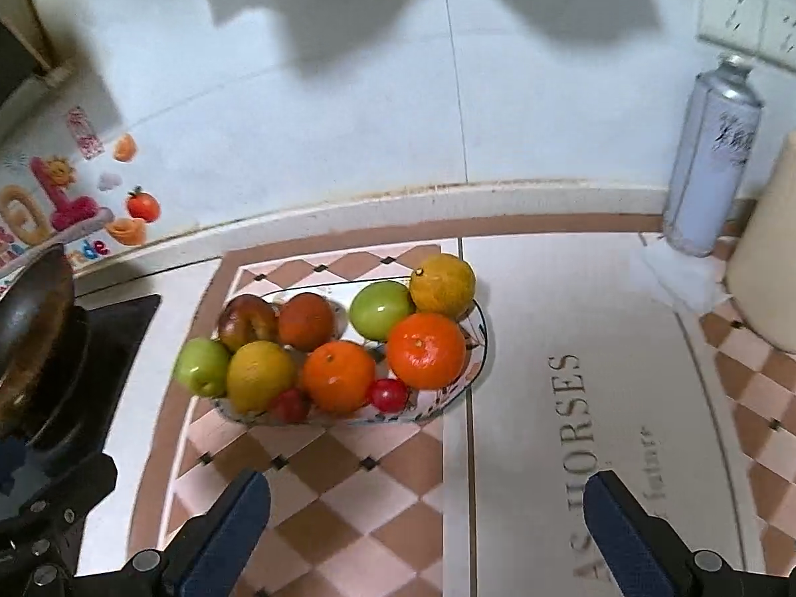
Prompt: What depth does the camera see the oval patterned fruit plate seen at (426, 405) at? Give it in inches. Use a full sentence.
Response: The camera sees the oval patterned fruit plate seen at (426, 405) at a depth of 12.9 inches.

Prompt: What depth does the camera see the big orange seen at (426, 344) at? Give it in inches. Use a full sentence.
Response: The camera sees the big orange seen at (426, 344) at a depth of 12.3 inches.

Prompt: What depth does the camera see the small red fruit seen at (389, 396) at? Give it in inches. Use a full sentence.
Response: The camera sees the small red fruit seen at (389, 396) at a depth of 12.5 inches.

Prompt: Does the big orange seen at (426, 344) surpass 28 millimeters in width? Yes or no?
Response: yes

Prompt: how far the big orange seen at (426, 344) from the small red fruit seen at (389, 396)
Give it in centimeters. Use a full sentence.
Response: The real-world distance between the big orange seen at (426, 344) and the small red fruit seen at (389, 396) is approximately 4.9 centimeters.

